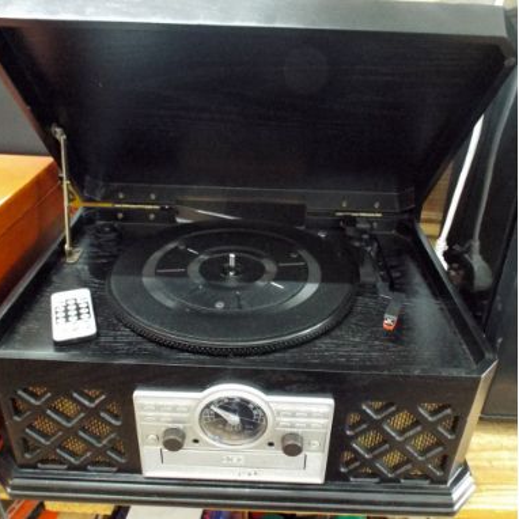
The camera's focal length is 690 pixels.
* **bigger (the black vinyl platter at (233, 285) or the control panel at (233, 435)):** the black vinyl platter
* **the lid support arm at (67, 199) maximum length:** 6.2 inches
* **grip width for the white remote control at (72, 315):** 1.7 inches
* **depth of the black vinyl platter at (233, 285):** 27.9 inches
